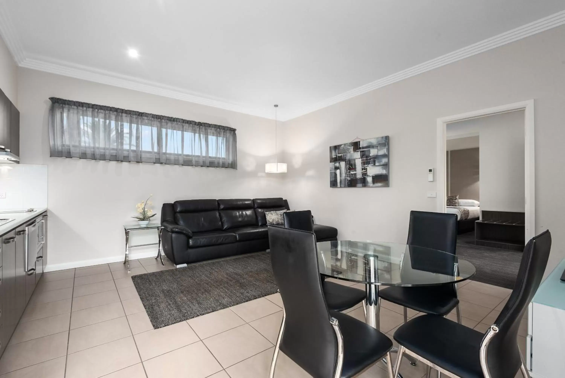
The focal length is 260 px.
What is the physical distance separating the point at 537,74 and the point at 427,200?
1.76 m

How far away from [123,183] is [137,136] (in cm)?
80

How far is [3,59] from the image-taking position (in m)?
2.91

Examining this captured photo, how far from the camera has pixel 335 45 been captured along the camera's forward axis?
3.22 metres

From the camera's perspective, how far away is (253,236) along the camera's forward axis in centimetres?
459

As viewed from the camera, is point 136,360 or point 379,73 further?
point 379,73

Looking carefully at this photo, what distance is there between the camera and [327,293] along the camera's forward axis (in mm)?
1932

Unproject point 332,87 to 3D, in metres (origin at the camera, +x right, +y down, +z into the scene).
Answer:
(0.86, -1.74, 4.55)

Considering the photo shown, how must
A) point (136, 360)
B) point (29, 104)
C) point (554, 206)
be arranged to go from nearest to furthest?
point (136, 360), point (554, 206), point (29, 104)

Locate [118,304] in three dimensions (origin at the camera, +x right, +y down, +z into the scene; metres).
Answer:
(-1.66, 1.17, 2.67)

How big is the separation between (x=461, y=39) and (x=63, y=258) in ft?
19.5

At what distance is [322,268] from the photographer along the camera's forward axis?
5.81ft

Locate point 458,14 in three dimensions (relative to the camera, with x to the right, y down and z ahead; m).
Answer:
(1.75, -1.75, 2.64)

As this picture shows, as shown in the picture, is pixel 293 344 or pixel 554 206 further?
pixel 554 206

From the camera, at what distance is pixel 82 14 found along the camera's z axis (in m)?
2.66

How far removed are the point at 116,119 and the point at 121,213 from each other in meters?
1.48

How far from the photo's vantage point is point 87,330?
2203mm

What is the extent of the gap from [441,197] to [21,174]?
555cm

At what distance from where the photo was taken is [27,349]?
193 cm

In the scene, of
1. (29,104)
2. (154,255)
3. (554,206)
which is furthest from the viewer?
(154,255)

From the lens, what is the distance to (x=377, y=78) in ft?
13.6

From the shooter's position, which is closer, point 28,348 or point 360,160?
point 28,348

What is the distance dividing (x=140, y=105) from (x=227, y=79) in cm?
154
